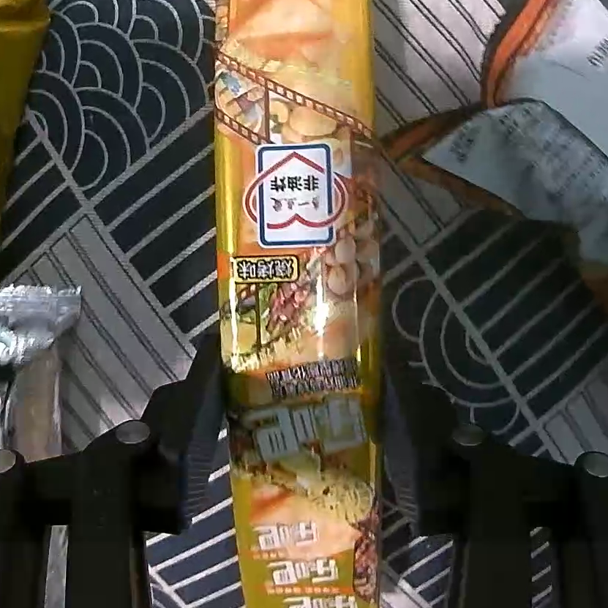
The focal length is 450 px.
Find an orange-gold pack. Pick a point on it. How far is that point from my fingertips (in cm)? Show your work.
Where the fingertips would meet: at (301, 362), depth ≈ 12.9 cm
Orange-gold pack: at (294, 45), depth ≈ 10.1 cm
Ahead = object depth − fingertip depth = 10.1 − 12.9 = -2.8 cm
Right of the fingertips ≈ -0.2 cm
Down from the fingertips ≈ -8.2 cm
Straight-line distance = √(ahead² + right² + down²) = √((-2.8)² + (-0.2)² + (-8.2)²) = 8.7 cm
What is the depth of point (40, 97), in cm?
13.5
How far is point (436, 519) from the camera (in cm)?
6.2
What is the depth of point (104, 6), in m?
0.132
